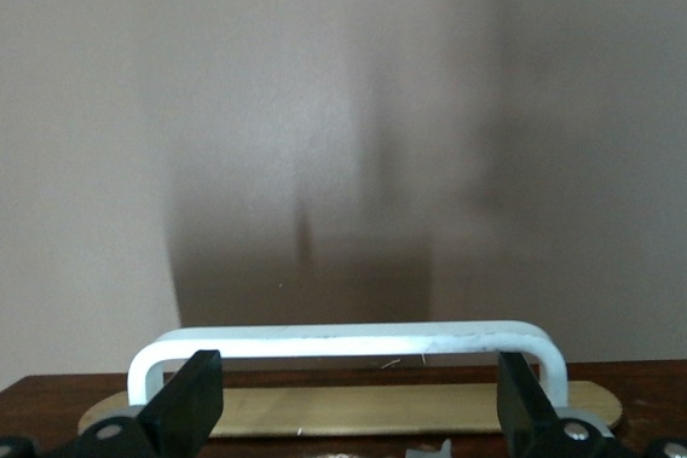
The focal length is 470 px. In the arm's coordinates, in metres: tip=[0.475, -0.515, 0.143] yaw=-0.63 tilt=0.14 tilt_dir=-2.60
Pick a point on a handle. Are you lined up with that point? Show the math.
Handle: pixel (351, 343)
Going straight down, the gripper lands at: (364, 345)
Offset right in the image ≈ -0.006 m
Offset up in the image ≈ 0.001 m
Image right, in the arm's axes = (cos(yaw), sin(yaw)) = (cos(-0.63), sin(-0.63)) = (0.808, -0.589)
Image up, in the arm's axes = (-sin(yaw), cos(yaw)) = (0.589, 0.808)
Move = offset right * image right + offset up * image up = -0.006 * (0.808, -0.589) + 0.001 * (0.589, 0.808) = (-0.004, 0.004) m
Goal = tip + move = (0.475, -0.515) + (-0.004, 0.004) = (0.471, -0.511) m
Distance to move = sqrt((-0.004)^2 + 0.004^2) = 0.006 m
Lined up (within 0.02 m)? 0.006 < 0.02, so yes
